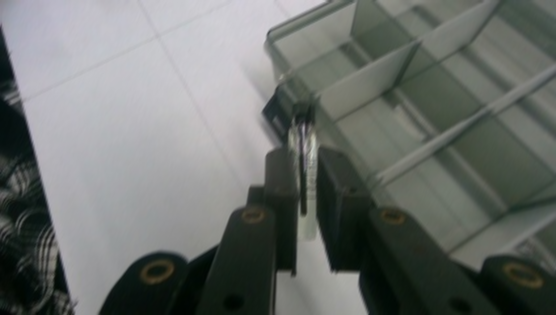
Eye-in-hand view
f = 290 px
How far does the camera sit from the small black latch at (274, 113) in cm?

16.8 centimeters

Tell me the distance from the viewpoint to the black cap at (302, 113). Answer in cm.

9.4 centimeters

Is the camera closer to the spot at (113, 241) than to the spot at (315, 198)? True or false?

false

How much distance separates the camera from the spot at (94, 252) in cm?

16.1 centimeters

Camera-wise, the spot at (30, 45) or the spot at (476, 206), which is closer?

the spot at (476, 206)

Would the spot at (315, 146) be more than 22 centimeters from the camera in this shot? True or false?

false

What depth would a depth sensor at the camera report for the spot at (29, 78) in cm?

20.9 centimeters

